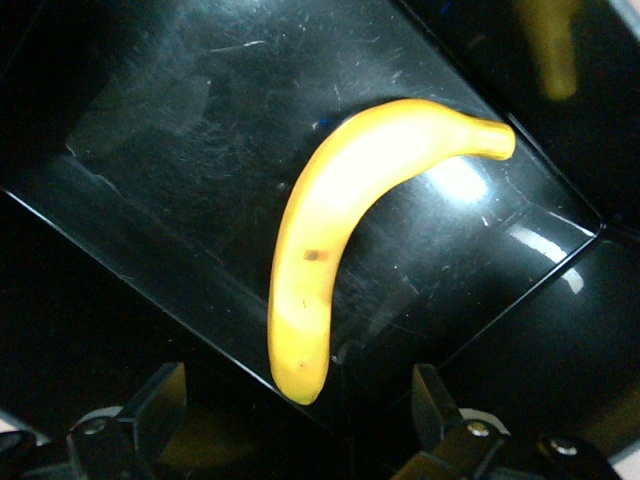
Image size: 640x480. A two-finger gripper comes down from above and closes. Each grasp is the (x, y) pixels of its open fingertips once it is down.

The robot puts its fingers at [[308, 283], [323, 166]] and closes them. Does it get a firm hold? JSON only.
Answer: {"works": false, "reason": "too_narrow"}

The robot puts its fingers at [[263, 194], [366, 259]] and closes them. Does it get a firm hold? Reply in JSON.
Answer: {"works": true}

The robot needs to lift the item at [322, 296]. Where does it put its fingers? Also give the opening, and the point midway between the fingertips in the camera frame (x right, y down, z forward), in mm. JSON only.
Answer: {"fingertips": [[268, 192], [363, 253]], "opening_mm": 61, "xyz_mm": [-3, -11, 210]}

